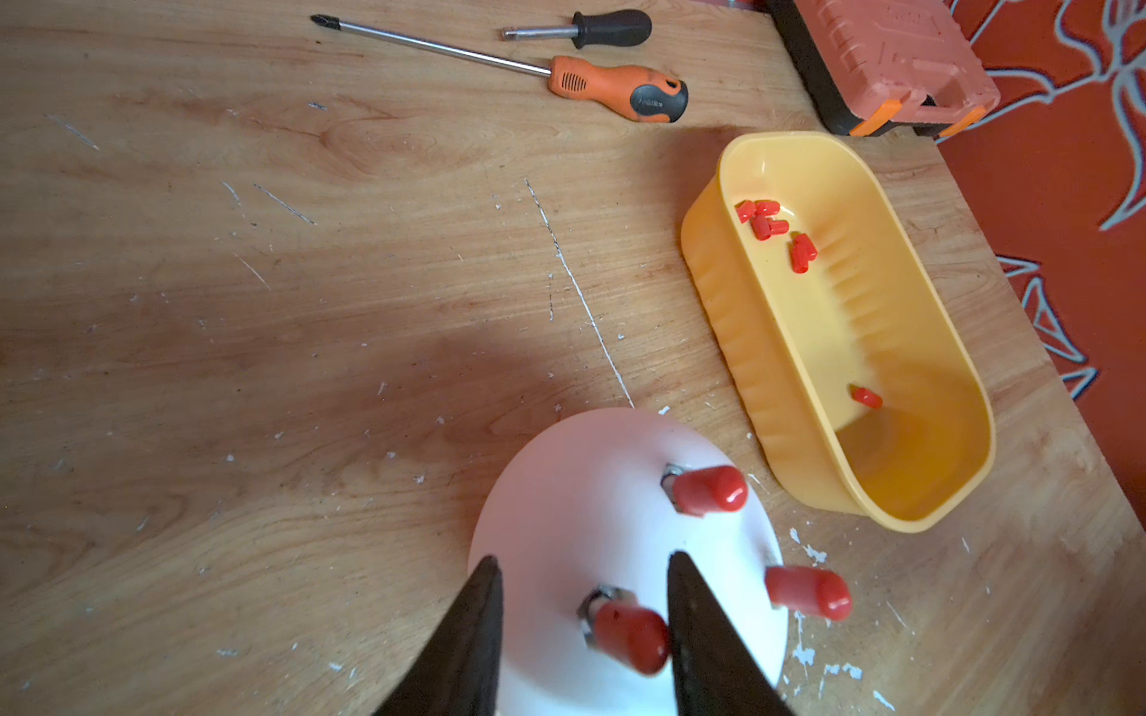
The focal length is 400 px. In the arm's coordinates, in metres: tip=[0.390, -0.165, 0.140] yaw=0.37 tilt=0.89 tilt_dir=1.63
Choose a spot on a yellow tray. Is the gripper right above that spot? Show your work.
Yellow tray: pixel (714, 279)
Where the gripper would land: (554, 563)
Offset right in the picture: about 0.132 m
Offset up in the picture: about 0.148 m
Picture right, in the arm's axes = (cos(yaw), sin(yaw)) = (cos(0.37), sin(0.37)) = (0.932, 0.362)
Picture up, in the arm's axes = (-sin(yaw), cos(yaw)) = (-0.362, 0.932)
Move = offset right * picture right + offset up * picture up = 0.132 * (0.932, 0.362) + 0.148 * (-0.362, 0.932) = (0.069, 0.186) m
Goal = tip + move = (0.390, -0.165) + (0.069, 0.186) = (0.459, 0.021) m
Distance to move = sqrt(0.069^2 + 0.186^2) = 0.198 m
Lined up (within 0.02 m)? 0.198 >= 0.02, so no
